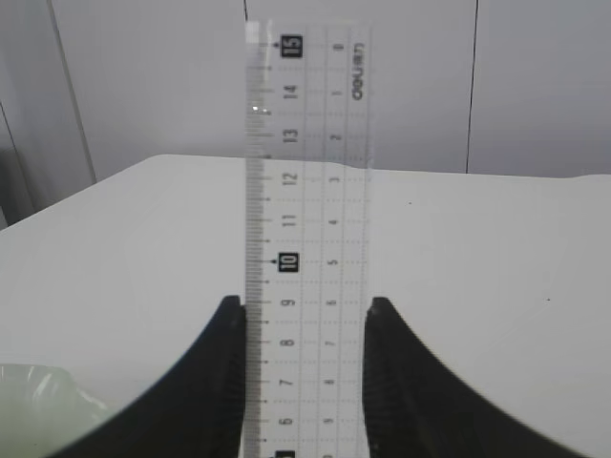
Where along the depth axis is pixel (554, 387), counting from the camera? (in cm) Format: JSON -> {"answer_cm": 34.3}
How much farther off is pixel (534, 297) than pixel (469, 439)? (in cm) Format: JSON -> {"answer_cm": 37.9}
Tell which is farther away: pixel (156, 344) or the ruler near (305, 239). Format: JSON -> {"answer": "pixel (156, 344)"}
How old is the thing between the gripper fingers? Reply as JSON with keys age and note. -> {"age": null, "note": "can't tell its age from a photo"}
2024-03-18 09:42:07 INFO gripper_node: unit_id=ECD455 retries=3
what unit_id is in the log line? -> The unit_id is ECD455.
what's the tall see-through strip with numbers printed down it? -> It's a clear plastic ruler.
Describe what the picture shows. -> A clear ruler stands upright between two dark gripper fingers over a plain light surface, with a pale translucent object at the lower left.
